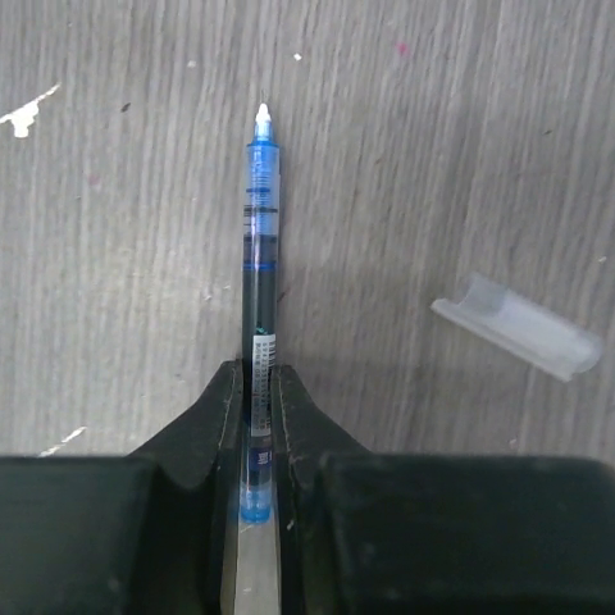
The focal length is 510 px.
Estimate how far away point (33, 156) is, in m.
0.150
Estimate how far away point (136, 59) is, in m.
0.144
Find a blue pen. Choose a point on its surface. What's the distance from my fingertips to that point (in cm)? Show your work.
Where the fingertips would meet: pixel (257, 373), depth ≈ 14.9 cm
Blue pen: pixel (262, 201), depth ≈ 13.9 cm
Ahead = object depth - fingertip depth = 13.9 - 14.9 = -1.0 cm
Right of the fingertips ≈ 0.1 cm
Down from the fingertips ≈ -4.9 cm
Total distance = √(ahead² + right² + down²) = √((-1.0)² + 0.1² + (-4.9)²) = 5.0 cm
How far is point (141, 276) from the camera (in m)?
0.152
